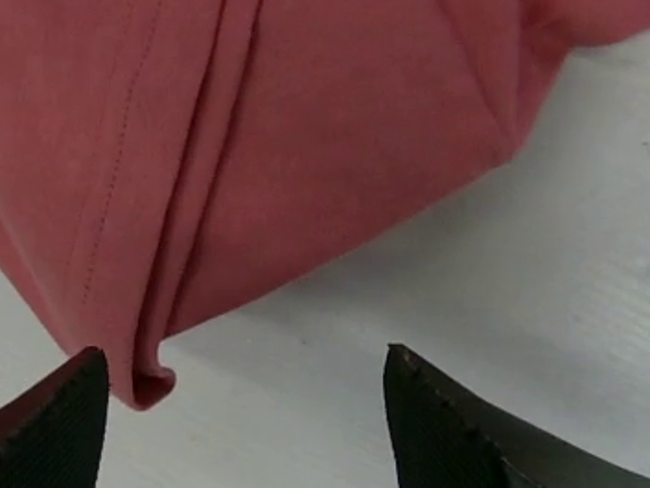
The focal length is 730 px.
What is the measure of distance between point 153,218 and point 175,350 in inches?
3.39

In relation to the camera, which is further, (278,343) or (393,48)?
(278,343)

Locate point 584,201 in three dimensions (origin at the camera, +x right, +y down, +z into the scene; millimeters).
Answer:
(66, -11, 192)

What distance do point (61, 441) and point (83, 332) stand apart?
0.206 ft

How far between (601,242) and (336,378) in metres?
0.08

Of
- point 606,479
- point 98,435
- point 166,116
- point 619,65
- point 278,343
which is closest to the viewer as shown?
point 606,479

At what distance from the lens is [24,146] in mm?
165

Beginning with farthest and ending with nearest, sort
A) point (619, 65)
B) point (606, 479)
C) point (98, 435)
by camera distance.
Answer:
point (619, 65), point (98, 435), point (606, 479)

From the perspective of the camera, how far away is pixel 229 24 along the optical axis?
15.3 cm

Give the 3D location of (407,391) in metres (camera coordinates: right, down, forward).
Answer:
(0.014, 0.026, 0.131)

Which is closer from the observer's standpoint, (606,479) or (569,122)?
(606,479)

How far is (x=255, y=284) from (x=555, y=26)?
8.9cm

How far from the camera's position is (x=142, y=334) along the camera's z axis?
16.5 centimetres

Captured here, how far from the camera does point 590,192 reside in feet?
0.63

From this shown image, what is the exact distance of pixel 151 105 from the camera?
156 mm

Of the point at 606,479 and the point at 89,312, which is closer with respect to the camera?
the point at 606,479

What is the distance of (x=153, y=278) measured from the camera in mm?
163

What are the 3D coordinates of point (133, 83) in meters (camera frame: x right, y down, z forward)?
(-0.042, -0.035, 0.156)

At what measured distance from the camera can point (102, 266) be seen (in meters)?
0.16

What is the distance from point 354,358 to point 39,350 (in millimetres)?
113

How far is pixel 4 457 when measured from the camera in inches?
3.38

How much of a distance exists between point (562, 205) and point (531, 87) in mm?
38

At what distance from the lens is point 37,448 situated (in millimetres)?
96
